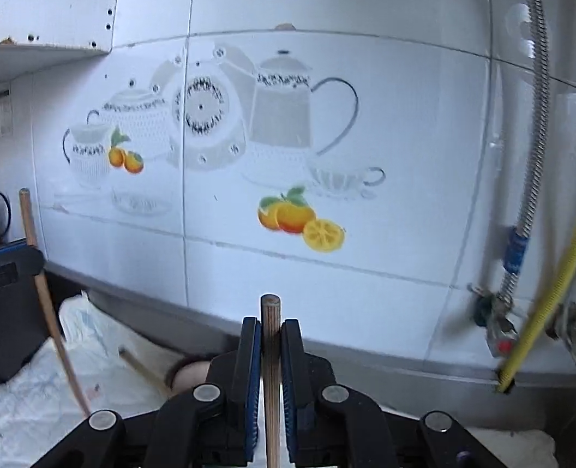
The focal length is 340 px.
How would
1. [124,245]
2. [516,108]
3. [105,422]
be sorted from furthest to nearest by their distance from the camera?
[124,245], [516,108], [105,422]

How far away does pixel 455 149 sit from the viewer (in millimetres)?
300

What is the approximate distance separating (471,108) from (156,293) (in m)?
0.47

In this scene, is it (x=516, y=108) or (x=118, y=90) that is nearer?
(x=516, y=108)

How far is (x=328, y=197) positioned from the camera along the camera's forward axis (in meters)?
0.35

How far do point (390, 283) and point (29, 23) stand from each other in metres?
0.50

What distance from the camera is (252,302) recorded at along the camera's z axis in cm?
42.1

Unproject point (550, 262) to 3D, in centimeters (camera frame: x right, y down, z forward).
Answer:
(30.6, 3.2, 30.1)

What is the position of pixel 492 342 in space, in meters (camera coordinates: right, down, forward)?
(0.210, 0.109, 0.282)

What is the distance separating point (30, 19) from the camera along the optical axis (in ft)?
0.71

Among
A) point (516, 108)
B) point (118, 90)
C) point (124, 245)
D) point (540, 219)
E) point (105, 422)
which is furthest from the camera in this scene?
point (124, 245)

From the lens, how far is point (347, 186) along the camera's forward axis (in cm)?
34.3

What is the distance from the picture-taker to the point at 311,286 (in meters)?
0.39

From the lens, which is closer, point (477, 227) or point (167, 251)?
point (477, 227)

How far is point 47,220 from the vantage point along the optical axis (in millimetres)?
488

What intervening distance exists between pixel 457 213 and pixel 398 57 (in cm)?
17.0

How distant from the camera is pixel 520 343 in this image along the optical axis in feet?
1.08

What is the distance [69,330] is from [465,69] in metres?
0.65

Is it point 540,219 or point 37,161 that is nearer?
point 540,219

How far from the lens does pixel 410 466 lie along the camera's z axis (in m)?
0.06

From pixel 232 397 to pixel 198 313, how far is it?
1.287 feet

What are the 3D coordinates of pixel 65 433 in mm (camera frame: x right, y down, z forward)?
(-291, 265, 311)

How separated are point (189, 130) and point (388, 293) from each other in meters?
0.30
